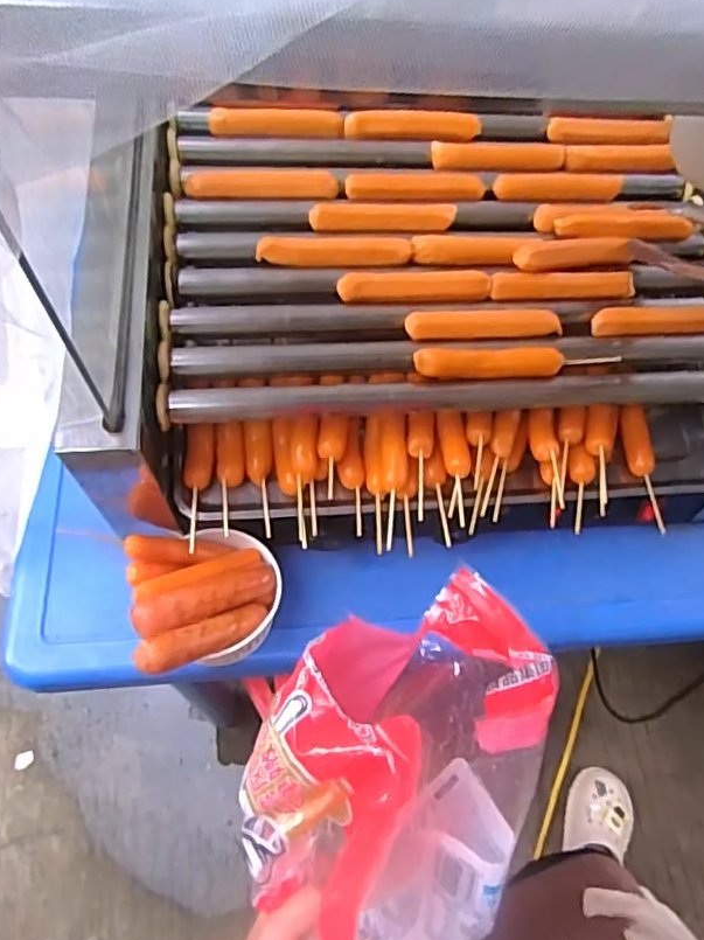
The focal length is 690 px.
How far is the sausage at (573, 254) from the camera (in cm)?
55.3
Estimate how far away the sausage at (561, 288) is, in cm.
54.8
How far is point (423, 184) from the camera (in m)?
0.58
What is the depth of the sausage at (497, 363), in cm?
51.1
